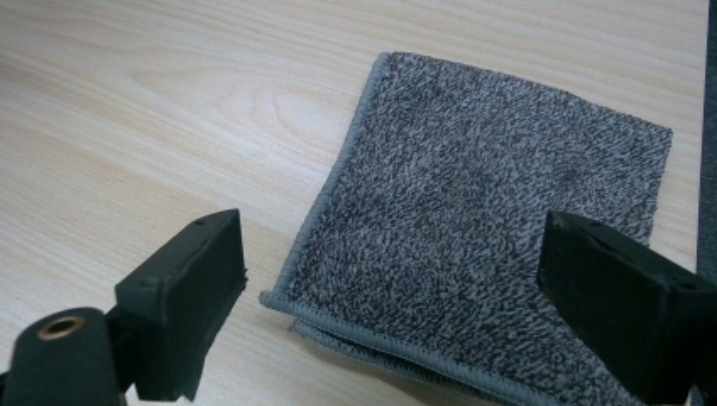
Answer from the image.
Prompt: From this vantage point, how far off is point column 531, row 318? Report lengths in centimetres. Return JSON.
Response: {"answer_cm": 13.0}

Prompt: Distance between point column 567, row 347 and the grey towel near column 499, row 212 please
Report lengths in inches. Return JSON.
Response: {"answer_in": 2.1}

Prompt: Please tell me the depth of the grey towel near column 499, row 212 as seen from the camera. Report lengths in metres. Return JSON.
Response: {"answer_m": 0.148}

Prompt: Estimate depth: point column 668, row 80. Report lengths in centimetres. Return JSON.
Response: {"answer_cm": 20.3}

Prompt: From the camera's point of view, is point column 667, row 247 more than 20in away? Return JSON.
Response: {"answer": false}

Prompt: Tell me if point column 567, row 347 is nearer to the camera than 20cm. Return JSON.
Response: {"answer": true}

